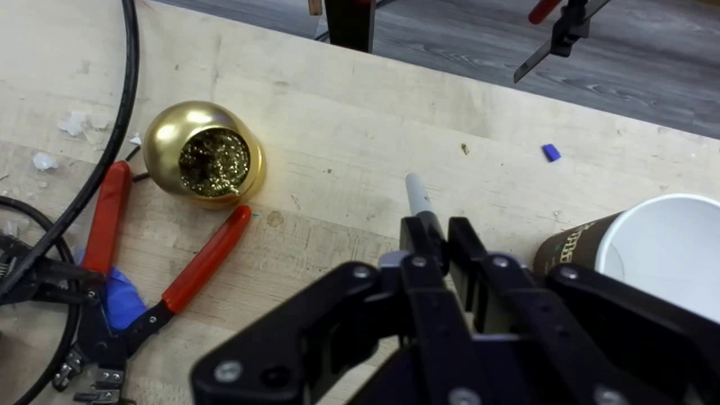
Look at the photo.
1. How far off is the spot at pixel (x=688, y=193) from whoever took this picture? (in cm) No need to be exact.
~32 centimetres.
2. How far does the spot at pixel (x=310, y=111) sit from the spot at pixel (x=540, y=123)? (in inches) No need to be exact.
~7 inches.
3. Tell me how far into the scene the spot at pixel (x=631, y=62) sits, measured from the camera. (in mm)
~1196 millimetres.
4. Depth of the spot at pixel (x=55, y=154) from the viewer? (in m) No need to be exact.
~0.31 metres.
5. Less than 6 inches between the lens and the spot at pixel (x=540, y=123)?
Nope.
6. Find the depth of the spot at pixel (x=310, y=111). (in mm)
~317 millimetres.
